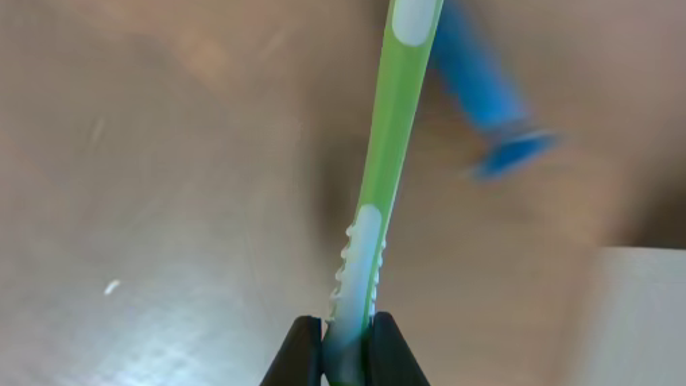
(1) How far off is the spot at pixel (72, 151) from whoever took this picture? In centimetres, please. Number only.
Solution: 22.6
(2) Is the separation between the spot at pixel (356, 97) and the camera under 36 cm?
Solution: Yes
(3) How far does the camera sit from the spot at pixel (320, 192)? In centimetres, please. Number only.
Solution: 24.4
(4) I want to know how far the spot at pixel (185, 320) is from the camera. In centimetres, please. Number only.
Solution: 22.7
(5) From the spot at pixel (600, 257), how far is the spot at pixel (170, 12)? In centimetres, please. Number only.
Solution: 28.5
